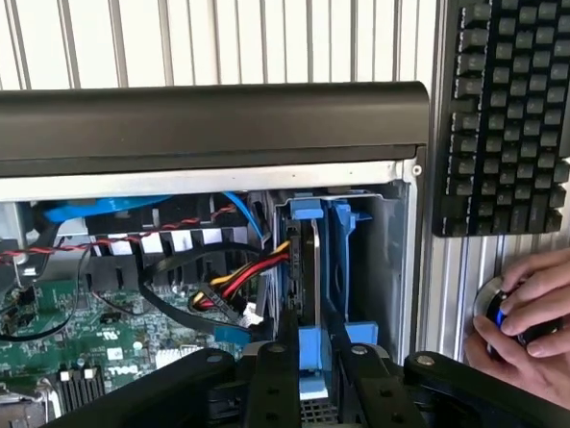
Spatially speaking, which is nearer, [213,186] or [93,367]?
[213,186]

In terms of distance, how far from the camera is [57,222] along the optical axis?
21.4cm

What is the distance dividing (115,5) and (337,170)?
26.1cm

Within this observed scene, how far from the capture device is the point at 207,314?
0.175 meters

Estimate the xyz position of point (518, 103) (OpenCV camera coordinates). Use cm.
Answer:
(20.3, -9.6, 32.8)

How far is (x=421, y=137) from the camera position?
0.184 meters

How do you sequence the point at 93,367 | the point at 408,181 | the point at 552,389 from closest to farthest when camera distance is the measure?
the point at 408,181 → the point at 93,367 → the point at 552,389

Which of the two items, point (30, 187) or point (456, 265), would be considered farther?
point (456, 265)

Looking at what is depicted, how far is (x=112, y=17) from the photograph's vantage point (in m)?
0.314

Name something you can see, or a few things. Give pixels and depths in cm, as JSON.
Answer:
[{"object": "disk", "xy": [310, 271], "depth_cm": 21.4}]

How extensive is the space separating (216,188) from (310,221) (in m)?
0.058

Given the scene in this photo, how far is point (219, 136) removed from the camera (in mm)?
173

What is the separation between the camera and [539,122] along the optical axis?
13.25 inches

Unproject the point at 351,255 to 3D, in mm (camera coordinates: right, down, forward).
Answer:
(52, 33, 298)

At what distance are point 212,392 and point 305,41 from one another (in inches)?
12.39

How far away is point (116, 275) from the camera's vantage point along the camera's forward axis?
0.259m

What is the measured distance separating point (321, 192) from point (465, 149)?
0.193 meters

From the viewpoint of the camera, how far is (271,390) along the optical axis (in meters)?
0.085
